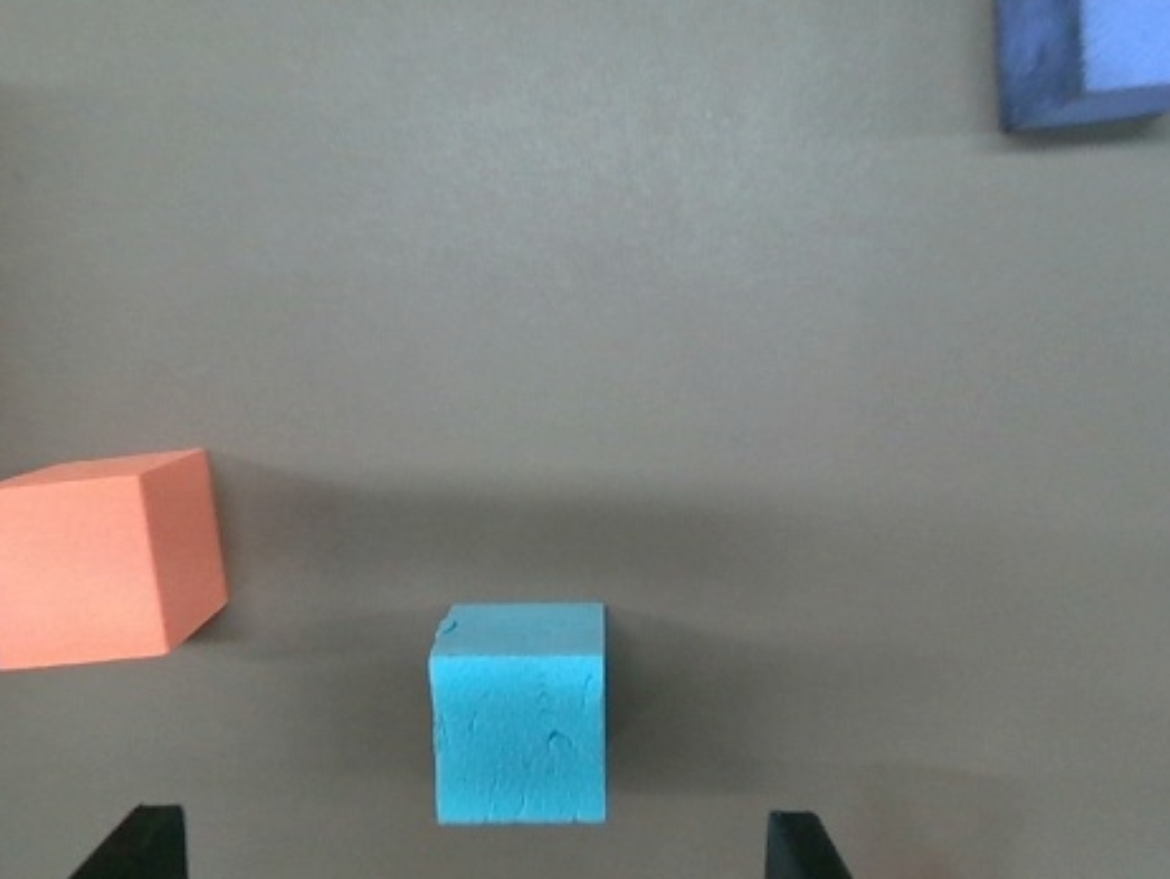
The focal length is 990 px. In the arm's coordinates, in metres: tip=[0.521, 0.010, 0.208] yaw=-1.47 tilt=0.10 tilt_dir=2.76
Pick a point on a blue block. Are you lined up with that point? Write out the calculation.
Blue block: at (522, 713)
Going straight down, the gripper lands at: (541, 524)
Gap right in the picture ~ -0.004 m
Gap up in the picture ~ -0.049 m
Picture right, in the arm's axes = (cos(yaw), sin(yaw)) = (cos(-1.47), sin(-1.47)) = (0.101, -0.995)
Picture up, in the arm's axes = (-sin(yaw), cos(yaw)) = (0.995, 0.101)
Move = gap right * picture right + gap up * picture up = -0.004 * (0.101, -0.995) + (-0.049) * (0.995, 0.101) = (-0.049, -0.001) m
Goal = tip + move = (0.521, 0.010) + (-0.049, -0.001) = (0.472, 0.009) m
Distance to move = sqrt((-0.049)**2 + (-0.001)**2) = 0.049 m
Lined up (within 0.02 m)? 0.049 >= 0.02, so no
